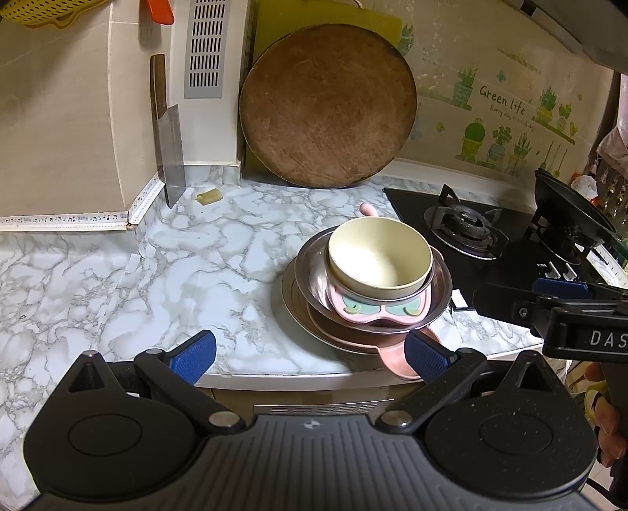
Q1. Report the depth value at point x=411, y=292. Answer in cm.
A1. 27.8 cm

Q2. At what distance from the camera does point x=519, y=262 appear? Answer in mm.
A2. 561 mm

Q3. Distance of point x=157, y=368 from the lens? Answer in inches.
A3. 3.2 in

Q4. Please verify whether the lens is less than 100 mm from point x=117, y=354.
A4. nope

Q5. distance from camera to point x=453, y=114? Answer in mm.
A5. 693 mm

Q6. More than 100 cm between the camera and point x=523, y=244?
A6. nope

